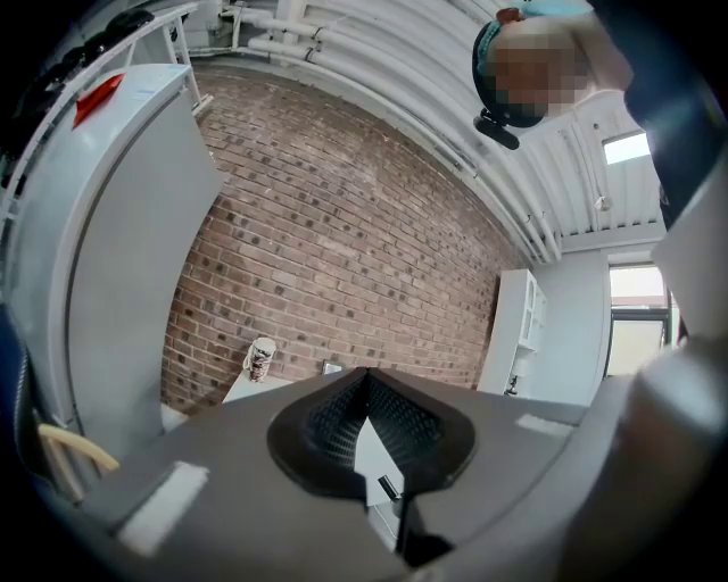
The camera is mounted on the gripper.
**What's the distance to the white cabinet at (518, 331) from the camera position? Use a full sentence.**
The white cabinet at (518, 331) has a depth from the camera of 1079 millimetres.

